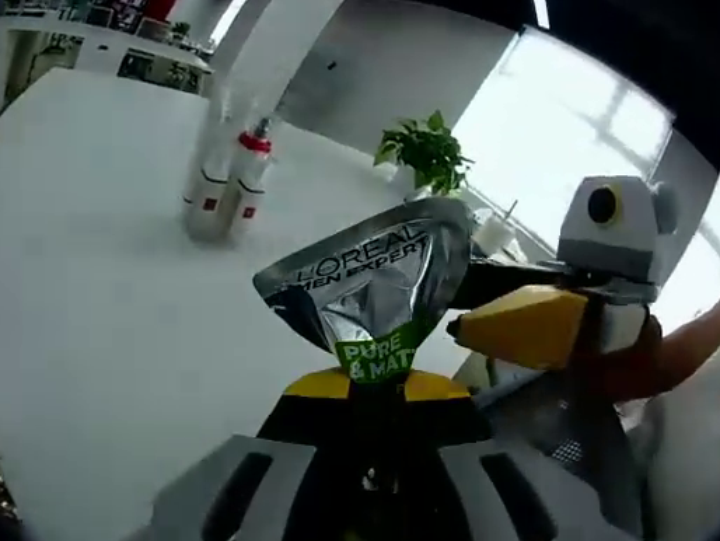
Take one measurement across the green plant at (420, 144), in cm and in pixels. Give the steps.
Real span ≈ 32.5 cm
Edge pixels: (395, 130), (463, 168)
Span in the image = √((463 − 395)² + (168 − 130)²) = 78 px
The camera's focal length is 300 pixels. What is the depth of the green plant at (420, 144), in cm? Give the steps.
Distance = focal length × real span ÷ span in the image = 300 × 32.5 ÷ 78 = 125.0 cm
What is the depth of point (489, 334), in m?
0.085
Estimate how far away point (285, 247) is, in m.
0.402
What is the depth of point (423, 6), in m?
2.540
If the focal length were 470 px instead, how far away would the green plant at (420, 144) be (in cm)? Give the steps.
Distance = focal length × real span ÷ span in the image = 470 × 32.5 ÷ 78 = 195.8 cm
